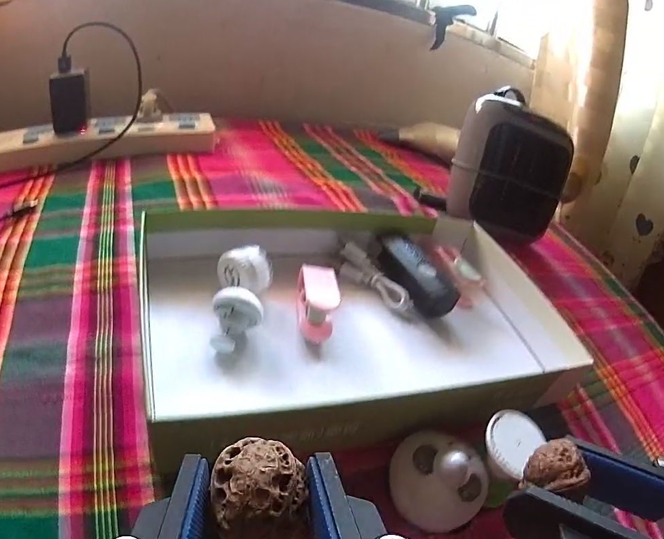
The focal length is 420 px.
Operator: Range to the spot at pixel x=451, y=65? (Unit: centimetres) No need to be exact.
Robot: Approx. 62 centimetres.
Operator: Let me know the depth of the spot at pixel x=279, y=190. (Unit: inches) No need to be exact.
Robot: Approx. 14 inches.
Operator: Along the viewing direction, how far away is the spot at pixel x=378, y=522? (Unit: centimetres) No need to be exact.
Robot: Approx. 8 centimetres.
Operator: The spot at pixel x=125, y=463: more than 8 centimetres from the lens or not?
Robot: Yes.
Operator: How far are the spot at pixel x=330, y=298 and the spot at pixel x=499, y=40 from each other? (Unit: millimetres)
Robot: Approx. 667 millimetres.
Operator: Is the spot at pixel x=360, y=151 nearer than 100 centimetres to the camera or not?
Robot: Yes.
